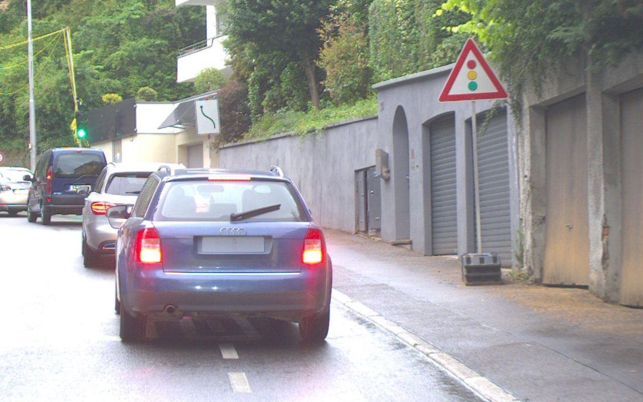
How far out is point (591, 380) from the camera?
1159 centimetres

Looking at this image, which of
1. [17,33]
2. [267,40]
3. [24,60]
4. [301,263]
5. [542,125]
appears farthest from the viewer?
[17,33]

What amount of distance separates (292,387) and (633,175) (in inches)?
256

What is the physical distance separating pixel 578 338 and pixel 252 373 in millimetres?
2992

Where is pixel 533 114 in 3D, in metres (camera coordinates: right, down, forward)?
(2.50, -1.01, 20.64)

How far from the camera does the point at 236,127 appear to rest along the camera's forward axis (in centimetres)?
4447

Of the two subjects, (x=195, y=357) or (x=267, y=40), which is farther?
(x=267, y=40)

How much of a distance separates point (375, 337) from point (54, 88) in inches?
2059

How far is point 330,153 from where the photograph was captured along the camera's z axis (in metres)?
35.2

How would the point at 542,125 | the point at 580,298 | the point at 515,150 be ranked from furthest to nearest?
the point at 515,150 → the point at 542,125 → the point at 580,298

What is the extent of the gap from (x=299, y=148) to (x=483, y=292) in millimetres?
19094

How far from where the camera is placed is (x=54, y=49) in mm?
69548

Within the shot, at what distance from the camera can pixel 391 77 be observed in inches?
1351

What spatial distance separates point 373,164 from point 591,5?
56.7ft

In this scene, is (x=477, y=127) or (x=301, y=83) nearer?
(x=477, y=127)

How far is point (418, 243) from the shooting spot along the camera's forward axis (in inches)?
1091

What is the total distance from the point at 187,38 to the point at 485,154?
161ft

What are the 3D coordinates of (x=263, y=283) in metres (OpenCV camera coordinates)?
(-0.45, 0.63, 13.46)

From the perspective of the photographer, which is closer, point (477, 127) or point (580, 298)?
point (580, 298)

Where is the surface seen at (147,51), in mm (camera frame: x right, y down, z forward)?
(-6704, -5709, 67190)

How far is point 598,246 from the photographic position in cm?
1844

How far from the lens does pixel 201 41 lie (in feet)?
228

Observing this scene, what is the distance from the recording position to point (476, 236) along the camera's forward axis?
2390 cm
